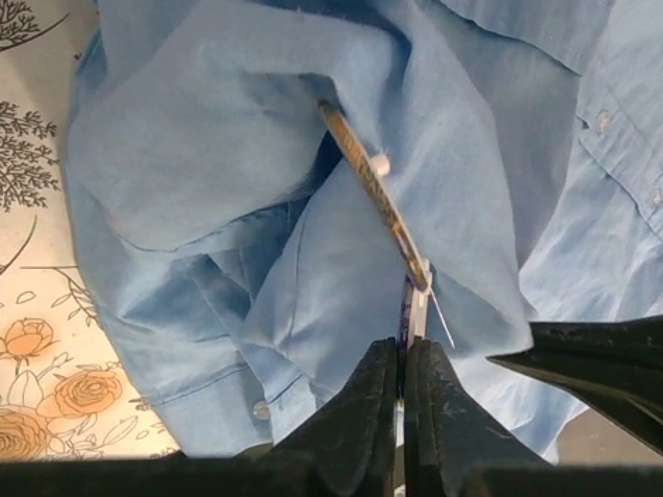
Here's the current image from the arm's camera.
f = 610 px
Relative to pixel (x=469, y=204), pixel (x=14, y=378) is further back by 4.9in.
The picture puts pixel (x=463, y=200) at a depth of 5.5in.
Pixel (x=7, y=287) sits 9.6in from the camera.
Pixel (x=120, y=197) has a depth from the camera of 6.8in.
